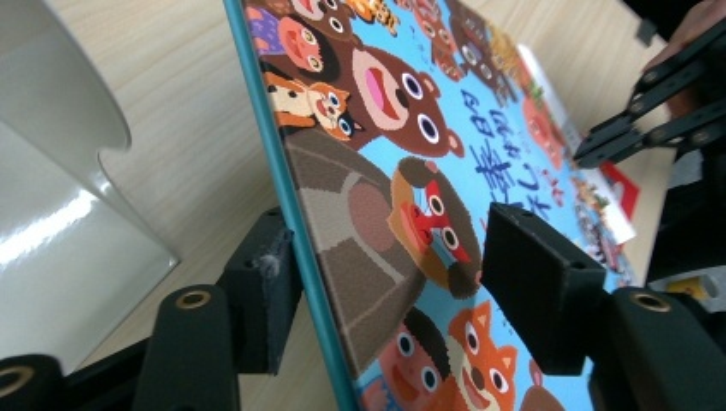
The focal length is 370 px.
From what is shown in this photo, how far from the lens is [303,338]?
7.72 inches

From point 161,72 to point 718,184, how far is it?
0.531 metres

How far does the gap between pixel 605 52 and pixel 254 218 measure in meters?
0.415

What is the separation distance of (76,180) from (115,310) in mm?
68

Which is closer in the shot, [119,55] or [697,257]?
[119,55]

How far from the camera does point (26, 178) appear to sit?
0.174 meters

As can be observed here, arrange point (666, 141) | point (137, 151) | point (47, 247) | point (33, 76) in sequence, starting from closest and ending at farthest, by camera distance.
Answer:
point (33, 76), point (47, 247), point (137, 151), point (666, 141)

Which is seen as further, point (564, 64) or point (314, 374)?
point (564, 64)

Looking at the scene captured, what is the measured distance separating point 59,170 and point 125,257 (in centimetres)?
5.5

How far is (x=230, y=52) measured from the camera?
238 millimetres

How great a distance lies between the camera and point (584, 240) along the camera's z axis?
0.225m

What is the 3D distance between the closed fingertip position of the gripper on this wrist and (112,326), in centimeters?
14.5

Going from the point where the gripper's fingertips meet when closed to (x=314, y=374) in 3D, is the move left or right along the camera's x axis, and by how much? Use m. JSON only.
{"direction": "left", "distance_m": 0.035}

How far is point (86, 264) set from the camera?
0.564ft

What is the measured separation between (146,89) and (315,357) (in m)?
0.177

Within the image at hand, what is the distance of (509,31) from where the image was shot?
1.158ft

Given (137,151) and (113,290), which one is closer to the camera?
(113,290)

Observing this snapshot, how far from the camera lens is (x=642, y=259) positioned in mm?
306

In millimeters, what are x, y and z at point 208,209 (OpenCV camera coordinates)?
(-83, 3, 201)

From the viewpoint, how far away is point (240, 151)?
0.218m

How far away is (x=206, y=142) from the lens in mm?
212

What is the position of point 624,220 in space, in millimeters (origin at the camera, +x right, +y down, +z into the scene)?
(201, 12, 282)

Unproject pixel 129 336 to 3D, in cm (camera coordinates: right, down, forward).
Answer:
(-10.7, 6.1, 16.9)

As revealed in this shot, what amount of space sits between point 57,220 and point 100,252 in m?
0.025

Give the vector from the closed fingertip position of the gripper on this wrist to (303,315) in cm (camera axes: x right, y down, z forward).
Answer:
(-4.2, 5.3, 8.8)

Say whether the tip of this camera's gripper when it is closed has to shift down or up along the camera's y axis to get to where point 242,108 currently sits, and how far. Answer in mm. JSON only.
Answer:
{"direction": "up", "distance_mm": 66}

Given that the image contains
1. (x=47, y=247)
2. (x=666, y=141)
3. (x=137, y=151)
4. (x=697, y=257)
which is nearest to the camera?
(x=47, y=247)
